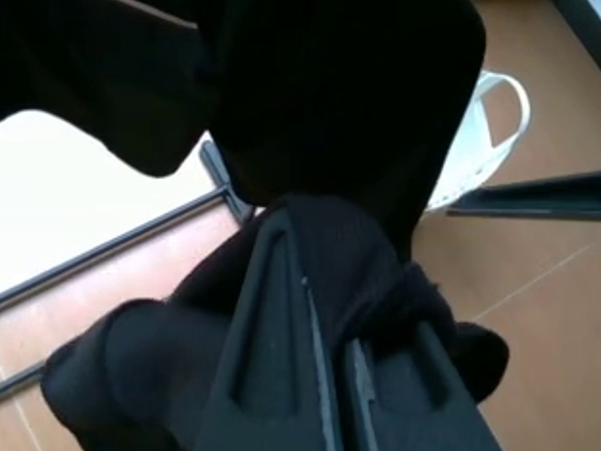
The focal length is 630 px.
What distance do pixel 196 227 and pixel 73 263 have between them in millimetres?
274

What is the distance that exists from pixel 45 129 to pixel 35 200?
0.561ft

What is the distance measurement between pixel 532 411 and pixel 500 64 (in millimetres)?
889

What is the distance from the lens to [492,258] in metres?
1.48

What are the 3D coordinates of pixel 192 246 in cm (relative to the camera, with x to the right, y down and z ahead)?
(-24.0, 4.7, 136.1)

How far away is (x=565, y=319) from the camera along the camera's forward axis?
1466mm

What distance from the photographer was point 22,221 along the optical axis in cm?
130.3

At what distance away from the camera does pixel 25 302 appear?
4.111ft

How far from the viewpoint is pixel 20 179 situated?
1.33 metres

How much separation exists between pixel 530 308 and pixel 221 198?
75.8 cm

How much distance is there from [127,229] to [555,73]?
1.19 meters

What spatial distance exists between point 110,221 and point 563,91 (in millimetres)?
1215

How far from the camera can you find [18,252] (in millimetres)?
1281

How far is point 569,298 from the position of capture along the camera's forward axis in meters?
1.49

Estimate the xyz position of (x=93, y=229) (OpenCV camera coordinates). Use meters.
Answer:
(-0.453, 0.008, 1.329)

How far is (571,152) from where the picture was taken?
1.63 metres

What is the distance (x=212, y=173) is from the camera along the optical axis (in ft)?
4.65

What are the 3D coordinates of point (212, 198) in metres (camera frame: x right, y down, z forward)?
(-0.202, -0.060, 1.399)
